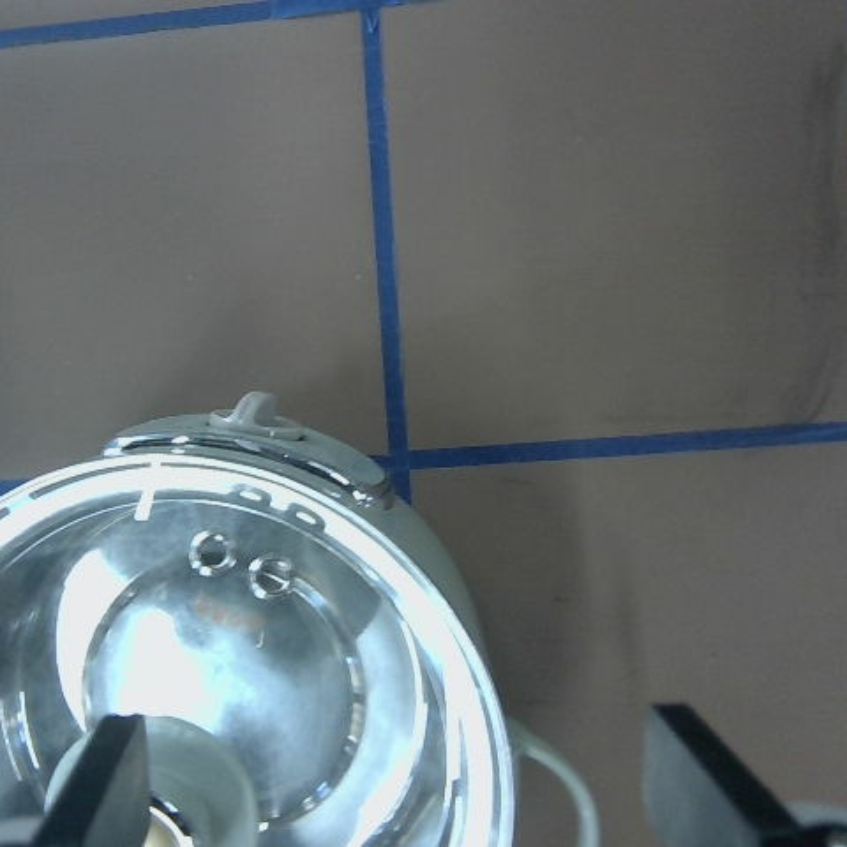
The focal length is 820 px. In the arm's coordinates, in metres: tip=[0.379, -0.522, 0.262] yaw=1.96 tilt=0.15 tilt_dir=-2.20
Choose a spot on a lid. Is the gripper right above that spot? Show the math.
Lid: at (196, 583)
Going straight down, the gripper lands at: (394, 601)
Offset right in the image ≈ -0.092 m
Offset up in the image ≈ -0.006 m, after correcting for the viewing angle (in raw pixels, the point is above the landing spot)
Image right, in the arm's axes = (cos(yaw), sin(yaw)) = (cos(1.96), sin(1.96)) = (-0.379, 0.925)
Image up, in the arm's axes = (-sin(yaw), cos(yaw)) = (-0.925, -0.379)
Move = offset right × image right + offset up × image up = -0.092 × (-0.379, 0.925) + (-0.006) × (-0.925, -0.379) = (0.040, -0.083) m
Target = tip + move = (0.379, -0.522) + (0.040, -0.083) = (0.419, -0.605) m
Length of the move = √(0.040² + (-0.083)²) = 0.092 m
Lined up (within 0.02 m)? 0.092 ≥ 0.02, so no
